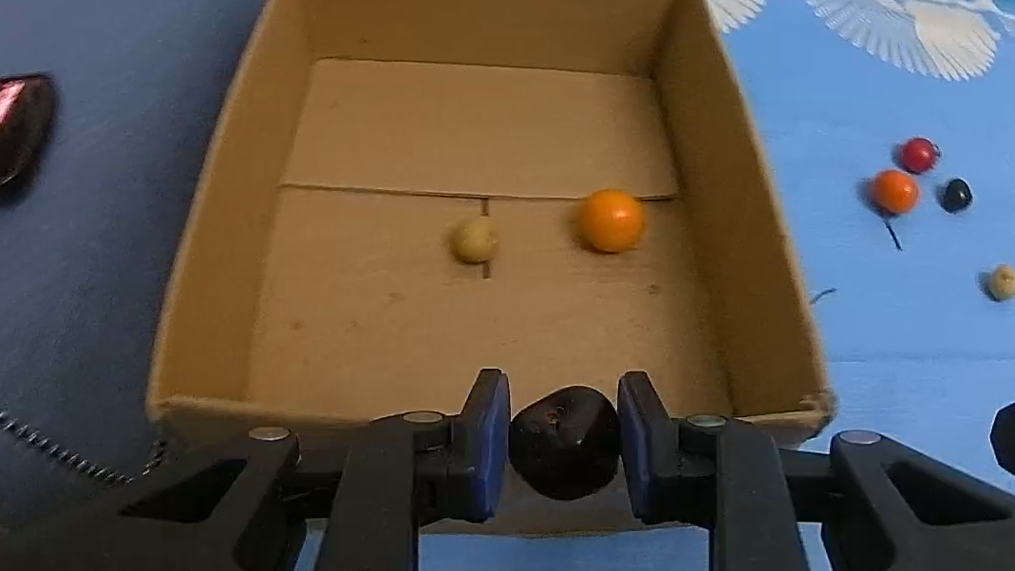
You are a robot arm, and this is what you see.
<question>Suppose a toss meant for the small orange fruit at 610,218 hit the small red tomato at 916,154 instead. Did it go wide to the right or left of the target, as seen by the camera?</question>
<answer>right</answer>
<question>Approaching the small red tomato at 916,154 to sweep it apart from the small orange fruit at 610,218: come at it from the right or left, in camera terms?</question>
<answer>left</answer>
